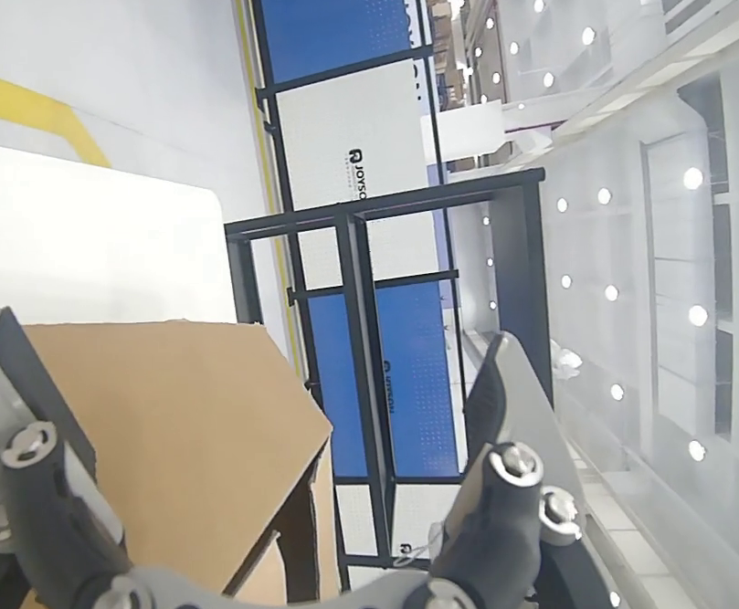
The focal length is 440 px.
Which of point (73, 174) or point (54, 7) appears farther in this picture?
point (54, 7)

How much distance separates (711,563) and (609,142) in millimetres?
4327

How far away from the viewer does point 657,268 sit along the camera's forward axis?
16.225 ft

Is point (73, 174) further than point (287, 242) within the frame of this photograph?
No

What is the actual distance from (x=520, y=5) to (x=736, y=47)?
202.9cm

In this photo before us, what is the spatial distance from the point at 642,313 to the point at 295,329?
12.671ft

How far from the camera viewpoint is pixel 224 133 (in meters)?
2.287

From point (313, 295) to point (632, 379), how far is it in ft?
13.224

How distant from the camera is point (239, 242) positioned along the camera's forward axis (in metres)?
1.202

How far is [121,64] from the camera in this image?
139.0 centimetres

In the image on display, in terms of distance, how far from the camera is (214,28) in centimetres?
229.2

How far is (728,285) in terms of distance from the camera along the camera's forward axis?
4.525 m

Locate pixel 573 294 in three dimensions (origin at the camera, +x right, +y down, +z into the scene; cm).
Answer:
(249.3, -11.8, 596.0)

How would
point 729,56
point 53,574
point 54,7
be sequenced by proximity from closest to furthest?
1. point 53,574
2. point 54,7
3. point 729,56

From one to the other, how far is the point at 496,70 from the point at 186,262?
5.476 m

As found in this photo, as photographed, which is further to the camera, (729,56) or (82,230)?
(729,56)

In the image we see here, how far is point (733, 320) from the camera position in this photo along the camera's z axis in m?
4.540

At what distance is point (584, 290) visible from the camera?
5.799 meters

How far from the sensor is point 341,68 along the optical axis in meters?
2.944

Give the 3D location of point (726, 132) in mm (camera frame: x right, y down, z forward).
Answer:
(3123, -1505, 4317)

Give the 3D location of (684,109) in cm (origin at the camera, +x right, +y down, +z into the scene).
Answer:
(286.2, -178.2, 447.2)

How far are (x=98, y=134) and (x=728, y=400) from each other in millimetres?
5658

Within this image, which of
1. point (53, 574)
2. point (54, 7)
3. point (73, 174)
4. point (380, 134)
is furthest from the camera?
point (380, 134)
